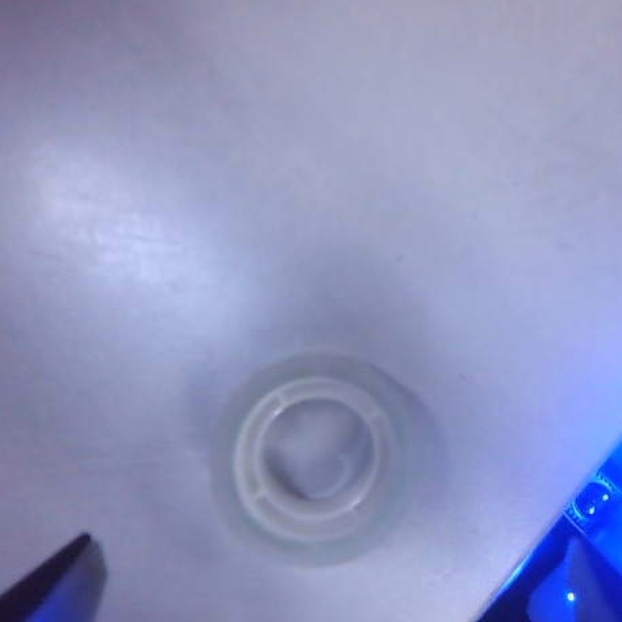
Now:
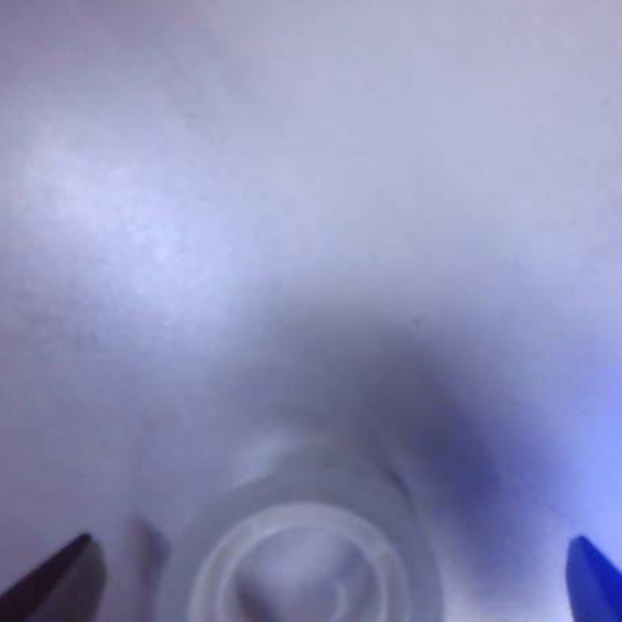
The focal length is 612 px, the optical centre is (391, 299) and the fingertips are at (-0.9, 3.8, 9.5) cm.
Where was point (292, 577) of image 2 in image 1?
[307, 455]
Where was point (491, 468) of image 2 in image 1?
[448, 366]
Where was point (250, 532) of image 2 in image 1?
[278, 402]
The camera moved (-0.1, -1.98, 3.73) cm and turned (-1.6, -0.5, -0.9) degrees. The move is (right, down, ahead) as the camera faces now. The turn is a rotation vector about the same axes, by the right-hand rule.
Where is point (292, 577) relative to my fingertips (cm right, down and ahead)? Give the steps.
Match in image 1: (307, 455)
Lens distortion: small
Without the rotation = (307, 455) rotated by (1.6, 0.5, 0.9) degrees = (311, 435)
Parallax in y = 435 - 577 = -142 px
Pixels from centre = 435 - 299 = 136 px
Depth = (focal length * move down - pixels from centre * move ahead) / parallax = (612 * (-1.98) - 136 * 3.73) / (-142) = (-1211.76 - 507.28) / (-142) = -1719.04 / (-142) = 12.1 cm
Right of the camera = (x - centre x) * depth / focal length = (292 - 391) * 12.1 / 612 = -2.0 cm
Down from the camera = (y - centre y) * depth / focal length = (577 - 299) * 12.1 / 612 = 5.5 cm
Offset = (right, down, depth) - fingertips = (-2.0, 5.5, 12.1) - (-0.9, 3.8, 9.5) = (-1.1, 1.7, 2.6) cm
If I closed now, would that point be between the fingertips? no
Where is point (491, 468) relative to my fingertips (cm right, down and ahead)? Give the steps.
Match in image 1: (448, 366)
Lens distortion: small
Without the rotation = (448, 366) rotated by (1.6, 0.5, 0.9) degrees = (452, 350)
Parallax in y = 350 - 468 = -118 px
Pixels from centre = 350 - 299 = 51 px
Depth = (focal length * move down - pixels from centre * move ahead) / parallax = (612 * (-1.98) - 51 * 3.73) / (-118) = (-1211.76 - 190.23) / (-118) = -1401.99 / (-118) = 11.9 cm
Right of the camera = (x - centre x) * depth / focal length = (491 - 391) * 11.9 / 612 = 1.9 cm
Down from the camera = (y - centre y) * depth / focal length = (468 - 299) * 11.9 / 612 = 3.3 cm
Offset = (right, down, depth) - fingertips = (1.9, 3.3, 11.9) - (-0.9, 3.8, 9.5) = (2.8, -0.5, 2.4) cm
If I closed now, would that point be between the fingertips? no
